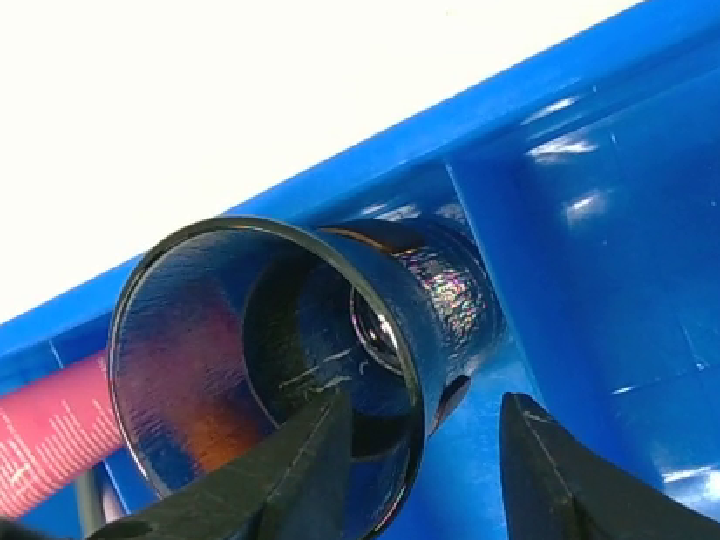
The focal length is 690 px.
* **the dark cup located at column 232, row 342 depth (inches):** 7.7
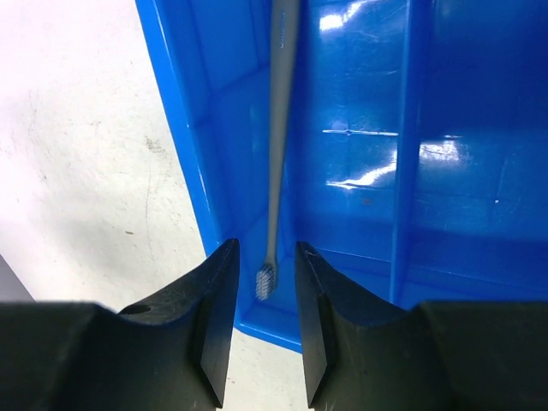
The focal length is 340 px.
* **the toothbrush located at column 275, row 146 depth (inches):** 7.4
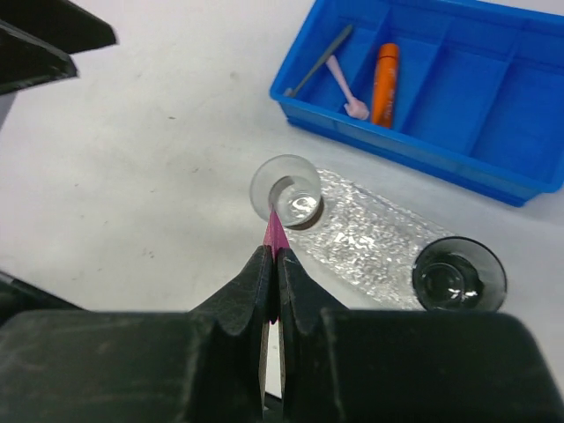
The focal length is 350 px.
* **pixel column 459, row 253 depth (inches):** 14.0
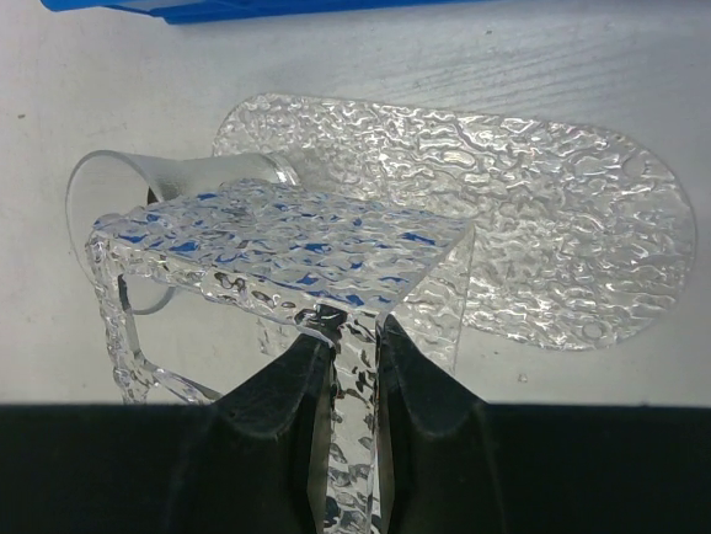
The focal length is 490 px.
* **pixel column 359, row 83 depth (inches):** 10.8
